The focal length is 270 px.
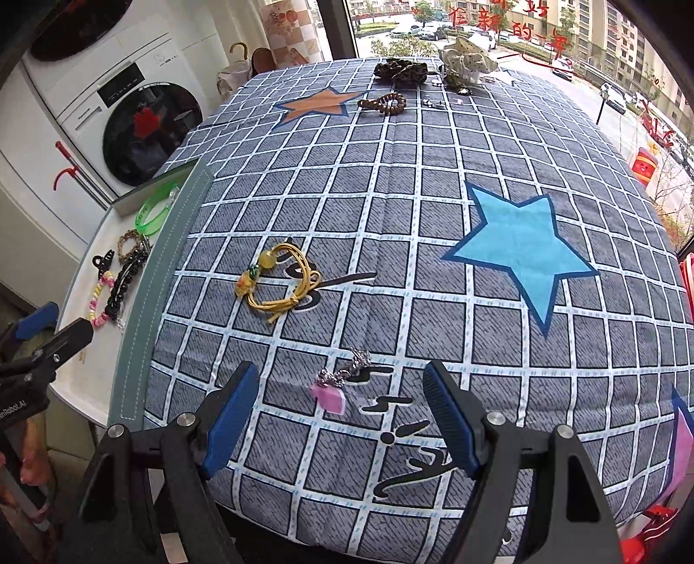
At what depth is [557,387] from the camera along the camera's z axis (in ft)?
0.37

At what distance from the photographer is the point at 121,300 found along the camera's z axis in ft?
0.67

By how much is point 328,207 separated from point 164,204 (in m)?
0.23

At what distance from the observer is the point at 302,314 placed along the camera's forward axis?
6.72 inches

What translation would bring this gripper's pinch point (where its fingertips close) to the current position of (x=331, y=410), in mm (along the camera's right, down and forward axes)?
(-6, 27, 11)

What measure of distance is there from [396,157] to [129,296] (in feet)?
1.00

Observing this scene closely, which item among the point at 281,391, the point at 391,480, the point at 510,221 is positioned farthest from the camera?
the point at 510,221

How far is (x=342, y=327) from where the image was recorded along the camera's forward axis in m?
0.16

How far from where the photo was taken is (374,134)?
0.25m

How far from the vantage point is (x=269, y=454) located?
13.2 cm

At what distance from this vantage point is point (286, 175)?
0.798 feet

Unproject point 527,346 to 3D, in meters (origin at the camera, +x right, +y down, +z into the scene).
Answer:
(0.114, 0.030, 0.131)

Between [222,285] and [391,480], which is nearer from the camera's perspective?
[391,480]

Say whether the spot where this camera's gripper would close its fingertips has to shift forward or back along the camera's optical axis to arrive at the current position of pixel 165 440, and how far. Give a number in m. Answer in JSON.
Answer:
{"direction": "back", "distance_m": 0.071}

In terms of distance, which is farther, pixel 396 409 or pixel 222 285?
pixel 222 285

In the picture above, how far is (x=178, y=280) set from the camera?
0.21 meters

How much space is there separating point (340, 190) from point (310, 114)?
0.19 m

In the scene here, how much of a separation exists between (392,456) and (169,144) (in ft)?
4.37

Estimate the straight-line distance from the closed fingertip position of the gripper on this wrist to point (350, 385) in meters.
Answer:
0.02

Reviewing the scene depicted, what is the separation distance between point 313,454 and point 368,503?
0.04 m

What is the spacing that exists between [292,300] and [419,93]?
357mm

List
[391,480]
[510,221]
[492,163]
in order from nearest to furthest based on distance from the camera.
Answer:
[391,480], [510,221], [492,163]

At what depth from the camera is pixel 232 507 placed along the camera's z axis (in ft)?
0.39

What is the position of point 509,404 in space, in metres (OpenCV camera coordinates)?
(0.096, 0.061, 0.120)

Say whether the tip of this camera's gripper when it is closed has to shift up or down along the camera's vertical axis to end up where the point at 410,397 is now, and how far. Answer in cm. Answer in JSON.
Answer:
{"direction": "down", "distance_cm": 1.9}

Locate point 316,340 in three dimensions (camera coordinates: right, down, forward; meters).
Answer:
(-0.014, 0.027, 0.161)

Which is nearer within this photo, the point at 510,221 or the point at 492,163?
the point at 510,221
